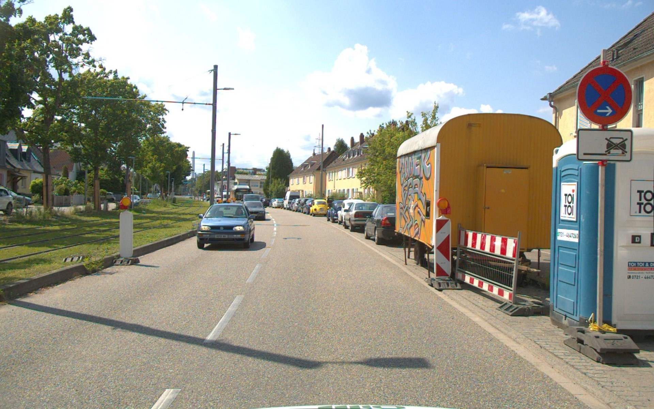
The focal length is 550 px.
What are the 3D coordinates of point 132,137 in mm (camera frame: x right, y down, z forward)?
(-18191, -5489, 50011)

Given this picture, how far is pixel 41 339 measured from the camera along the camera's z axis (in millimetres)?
5968

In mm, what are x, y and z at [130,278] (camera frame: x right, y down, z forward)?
(-3891, 1420, 10608)

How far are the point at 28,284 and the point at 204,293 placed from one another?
2.86 m

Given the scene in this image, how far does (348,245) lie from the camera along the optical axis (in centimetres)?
1868

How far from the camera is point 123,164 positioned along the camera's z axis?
167ft

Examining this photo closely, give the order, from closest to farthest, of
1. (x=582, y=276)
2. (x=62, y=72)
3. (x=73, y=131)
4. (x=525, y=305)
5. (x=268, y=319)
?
1. (x=582, y=276)
2. (x=268, y=319)
3. (x=525, y=305)
4. (x=62, y=72)
5. (x=73, y=131)

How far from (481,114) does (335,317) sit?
5.08m

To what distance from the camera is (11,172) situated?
58367mm

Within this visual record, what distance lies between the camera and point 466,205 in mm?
10282

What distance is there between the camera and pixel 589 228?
6.19m

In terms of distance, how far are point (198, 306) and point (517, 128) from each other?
257 inches

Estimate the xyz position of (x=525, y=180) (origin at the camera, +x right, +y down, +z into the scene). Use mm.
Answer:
(3477, -357, 9931)

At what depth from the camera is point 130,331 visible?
6384 mm

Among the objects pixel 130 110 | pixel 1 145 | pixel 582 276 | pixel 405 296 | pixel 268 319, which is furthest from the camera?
pixel 1 145

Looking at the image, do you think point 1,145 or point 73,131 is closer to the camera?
point 73,131

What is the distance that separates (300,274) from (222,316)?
426cm

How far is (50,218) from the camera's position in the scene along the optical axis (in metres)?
29.9

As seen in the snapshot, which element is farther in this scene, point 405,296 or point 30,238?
point 30,238

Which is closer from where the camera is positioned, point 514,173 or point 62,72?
point 514,173

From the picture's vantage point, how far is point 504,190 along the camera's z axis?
9924mm

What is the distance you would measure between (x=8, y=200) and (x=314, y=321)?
34.8 meters

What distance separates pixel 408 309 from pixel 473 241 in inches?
95.8
